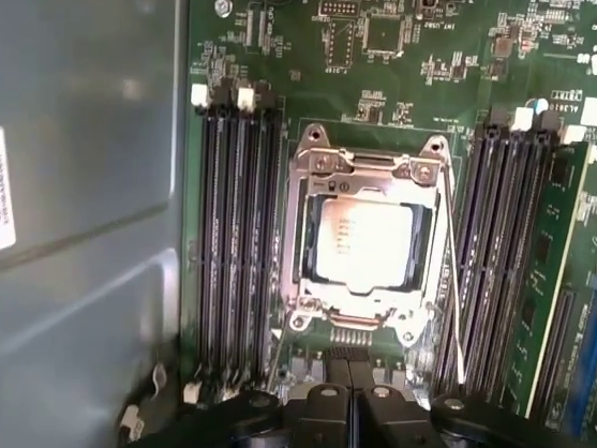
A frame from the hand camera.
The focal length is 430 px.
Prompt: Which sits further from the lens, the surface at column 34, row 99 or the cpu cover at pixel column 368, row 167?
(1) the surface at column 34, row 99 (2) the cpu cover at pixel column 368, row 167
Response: 2

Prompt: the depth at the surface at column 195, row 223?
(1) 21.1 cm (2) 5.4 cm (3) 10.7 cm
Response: 1

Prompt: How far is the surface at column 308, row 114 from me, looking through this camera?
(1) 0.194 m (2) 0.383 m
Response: 1

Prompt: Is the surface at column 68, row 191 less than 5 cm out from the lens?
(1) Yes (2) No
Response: 2

